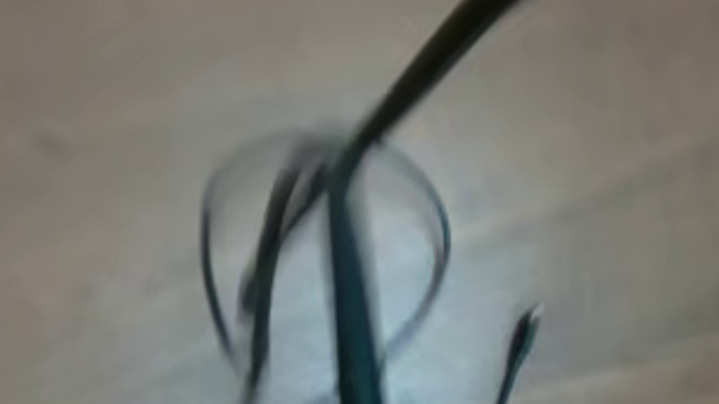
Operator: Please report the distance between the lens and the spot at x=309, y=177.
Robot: 0.472 meters
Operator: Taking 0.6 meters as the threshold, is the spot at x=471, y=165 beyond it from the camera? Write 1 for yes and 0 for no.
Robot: 0
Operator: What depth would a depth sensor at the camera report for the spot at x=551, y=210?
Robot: 0.476 meters
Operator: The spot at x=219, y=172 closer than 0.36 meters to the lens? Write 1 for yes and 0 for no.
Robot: 0
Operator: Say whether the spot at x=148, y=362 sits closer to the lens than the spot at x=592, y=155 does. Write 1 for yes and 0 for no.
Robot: 1
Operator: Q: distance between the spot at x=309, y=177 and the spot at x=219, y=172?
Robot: 0.054 meters
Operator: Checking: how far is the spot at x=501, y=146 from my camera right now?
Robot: 0.489 meters
